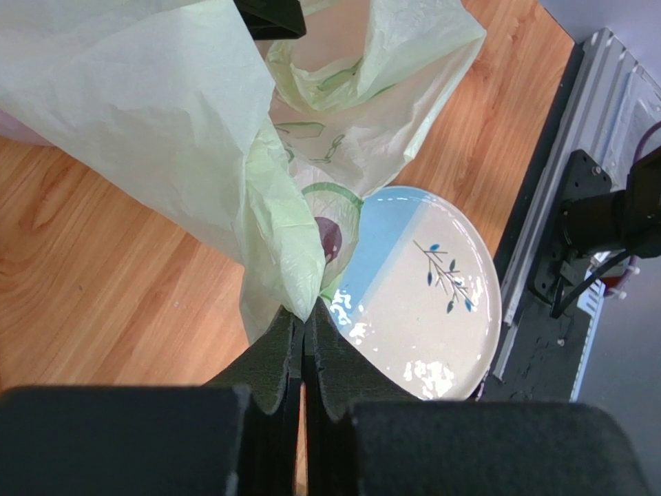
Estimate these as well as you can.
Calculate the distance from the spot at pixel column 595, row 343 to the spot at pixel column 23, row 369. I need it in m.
0.559 meters
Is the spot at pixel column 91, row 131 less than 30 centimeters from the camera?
yes
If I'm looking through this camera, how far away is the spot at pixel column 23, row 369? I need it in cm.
27.1 centimeters
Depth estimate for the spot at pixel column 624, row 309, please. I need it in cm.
55.7 centimeters
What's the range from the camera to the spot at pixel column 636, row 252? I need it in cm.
44.5 centimeters
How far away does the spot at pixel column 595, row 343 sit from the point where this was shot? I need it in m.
0.524 meters
